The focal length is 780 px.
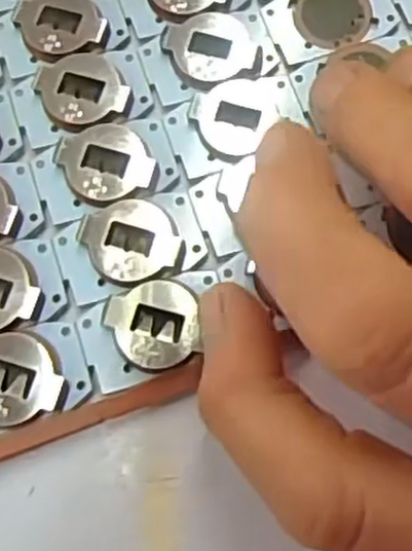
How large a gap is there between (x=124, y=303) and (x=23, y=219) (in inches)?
1.15

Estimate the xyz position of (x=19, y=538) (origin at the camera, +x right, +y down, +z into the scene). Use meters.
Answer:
(-0.035, 0.049, 0.157)

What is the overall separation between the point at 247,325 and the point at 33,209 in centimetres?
5.7

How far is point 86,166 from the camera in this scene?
0.541ft

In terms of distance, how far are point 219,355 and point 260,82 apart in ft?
0.222

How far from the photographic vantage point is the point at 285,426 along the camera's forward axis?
0.125m

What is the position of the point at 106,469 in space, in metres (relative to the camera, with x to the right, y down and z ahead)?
(-0.019, 0.036, 0.158)

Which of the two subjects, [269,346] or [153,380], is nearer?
[269,346]

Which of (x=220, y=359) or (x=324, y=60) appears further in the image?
(x=324, y=60)

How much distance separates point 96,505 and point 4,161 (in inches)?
2.84

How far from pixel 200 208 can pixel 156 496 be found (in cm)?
5.7

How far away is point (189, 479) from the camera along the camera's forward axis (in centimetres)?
15.7

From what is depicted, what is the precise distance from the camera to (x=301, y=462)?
0.120 m

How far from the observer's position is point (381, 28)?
17.2cm

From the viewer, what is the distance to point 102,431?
0.158m

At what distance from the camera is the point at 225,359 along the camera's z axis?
5.26 inches

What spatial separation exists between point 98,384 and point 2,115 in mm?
63

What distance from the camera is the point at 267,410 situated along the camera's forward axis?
12.7 centimetres

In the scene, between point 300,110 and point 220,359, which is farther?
point 300,110

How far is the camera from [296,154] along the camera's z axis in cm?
13.4

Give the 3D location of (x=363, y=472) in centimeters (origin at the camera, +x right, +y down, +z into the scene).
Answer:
(2.3, 2.8, 11.9)
